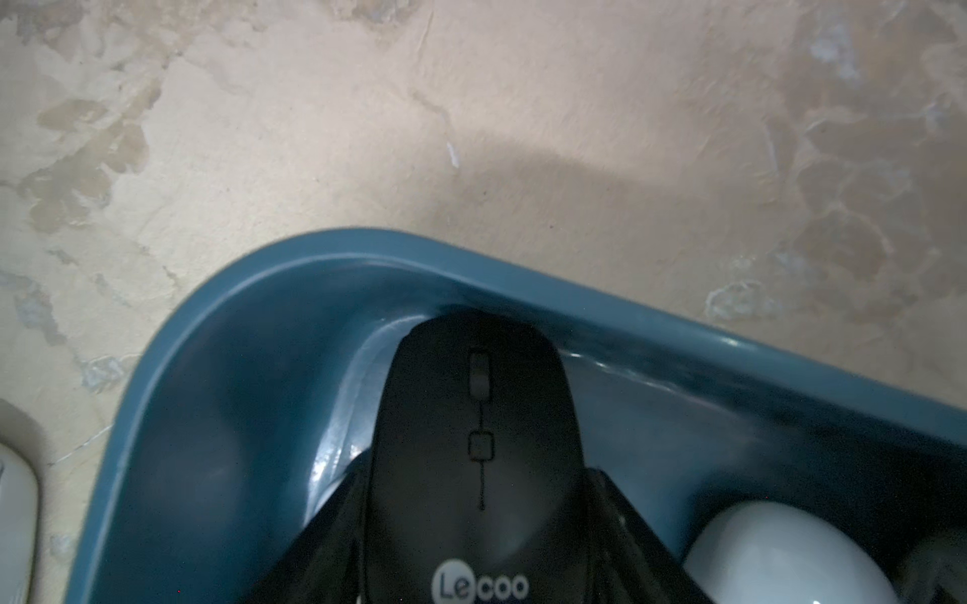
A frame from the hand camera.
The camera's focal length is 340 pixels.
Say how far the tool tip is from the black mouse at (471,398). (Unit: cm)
Roughly 3.0cm.

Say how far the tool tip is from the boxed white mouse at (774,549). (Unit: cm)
Roughly 9.0cm.

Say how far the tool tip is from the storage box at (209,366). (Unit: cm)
Roughly 7.4cm.

